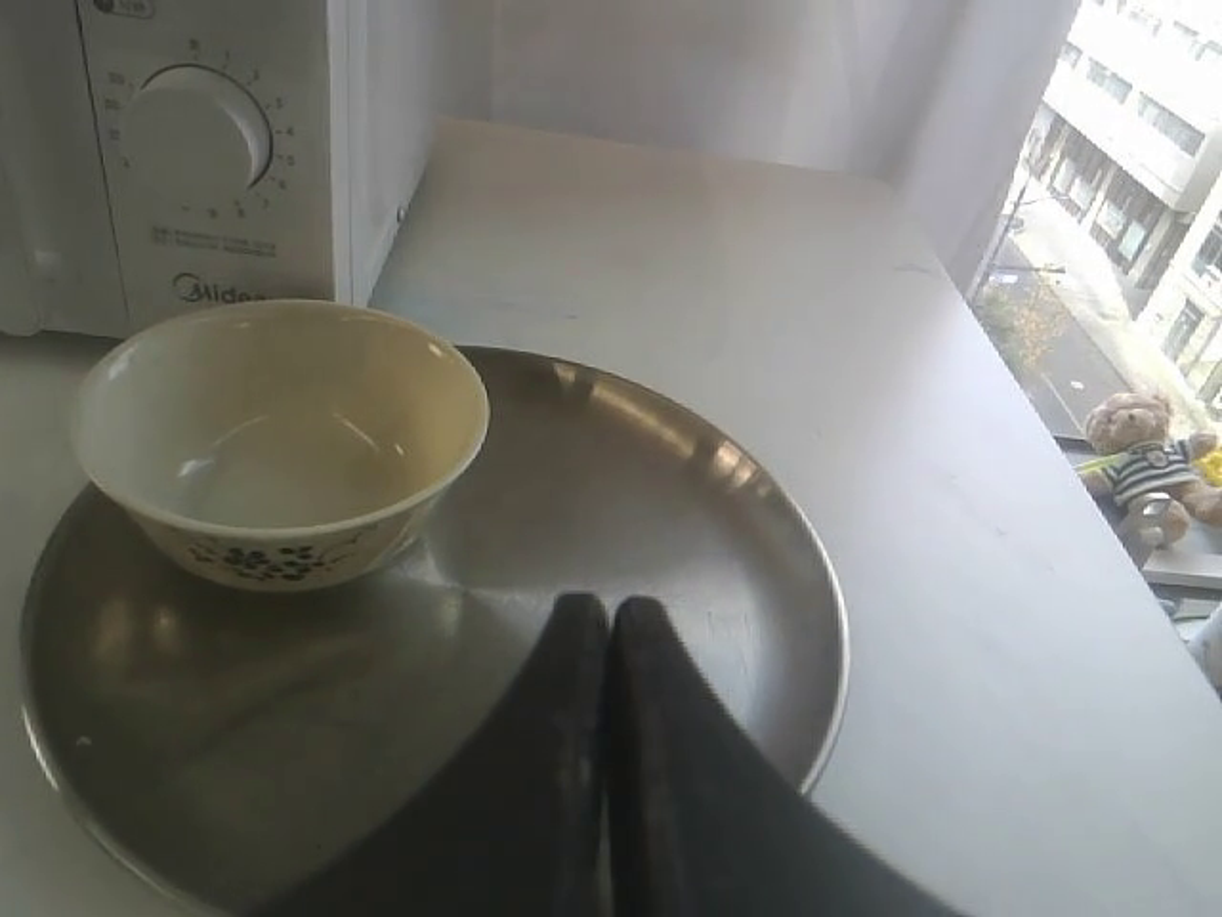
Question: Would a 2.8 inches slot accommodate the bowl at (279, 440) widthwise?
Answer: No.

Question: Give me the range from the camera to the bowl at (279, 440). Report lengths in inches. A rough figure will do.
Answer: 15 inches.

Question: The bowl at (279, 440) to the tray at (724, 516), how far (inches)? A rough figure will do.
Answer: 7 inches.

